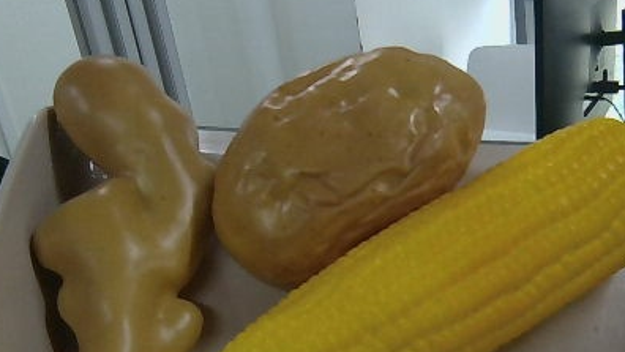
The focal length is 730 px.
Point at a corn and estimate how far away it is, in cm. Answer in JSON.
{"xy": [460, 277], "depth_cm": 17.3}
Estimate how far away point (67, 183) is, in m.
0.200
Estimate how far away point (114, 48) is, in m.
0.508
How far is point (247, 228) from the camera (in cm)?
18.4
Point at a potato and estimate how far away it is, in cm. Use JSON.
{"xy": [368, 134], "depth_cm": 18.5}
